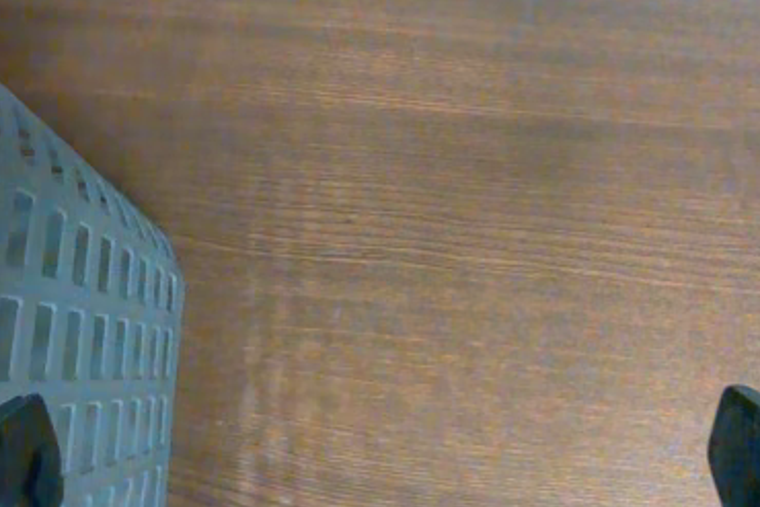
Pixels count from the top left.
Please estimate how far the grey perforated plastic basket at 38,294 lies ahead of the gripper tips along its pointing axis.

13.1 centimeters.

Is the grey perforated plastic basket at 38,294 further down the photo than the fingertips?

No.

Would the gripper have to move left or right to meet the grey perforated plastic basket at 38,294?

Left.

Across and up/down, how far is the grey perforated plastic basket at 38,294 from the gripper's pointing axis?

12.8 centimeters to the left / 6.8 centimeters down.

